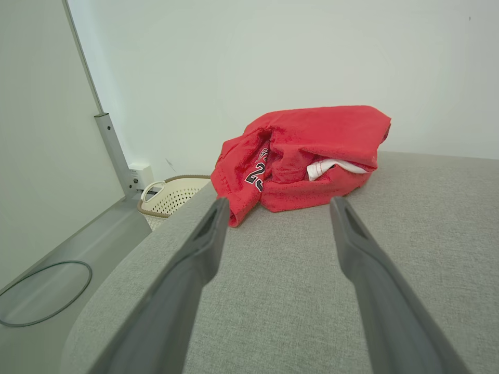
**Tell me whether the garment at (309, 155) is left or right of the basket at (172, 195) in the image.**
Right

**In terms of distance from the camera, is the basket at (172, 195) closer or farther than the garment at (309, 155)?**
Farther

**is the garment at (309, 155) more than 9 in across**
No

